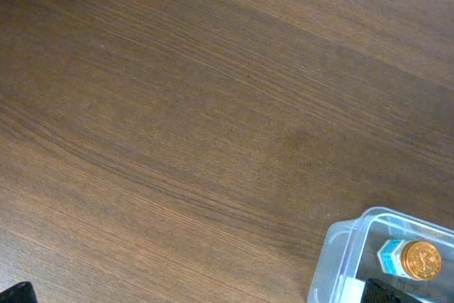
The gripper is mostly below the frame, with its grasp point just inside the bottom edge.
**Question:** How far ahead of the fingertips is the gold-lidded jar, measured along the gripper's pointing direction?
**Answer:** The gold-lidded jar is 202mm ahead.

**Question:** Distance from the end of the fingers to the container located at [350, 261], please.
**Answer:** About 244mm from the container.

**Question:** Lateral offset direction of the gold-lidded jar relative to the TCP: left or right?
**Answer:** Easy: right.

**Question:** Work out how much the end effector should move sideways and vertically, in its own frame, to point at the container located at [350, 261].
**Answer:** Move 133mm to the right and 123mm down.

